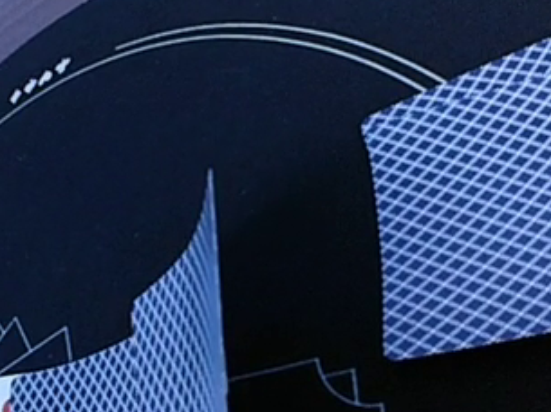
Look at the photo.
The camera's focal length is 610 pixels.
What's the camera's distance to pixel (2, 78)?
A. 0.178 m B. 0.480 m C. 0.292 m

C.

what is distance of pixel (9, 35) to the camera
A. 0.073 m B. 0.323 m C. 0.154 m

B.

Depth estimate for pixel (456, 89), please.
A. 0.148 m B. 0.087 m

A.

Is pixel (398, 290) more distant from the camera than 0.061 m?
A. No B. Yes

B.

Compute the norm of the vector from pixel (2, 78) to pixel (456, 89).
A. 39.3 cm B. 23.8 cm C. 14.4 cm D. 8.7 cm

B.

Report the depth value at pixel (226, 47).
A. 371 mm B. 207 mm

B.

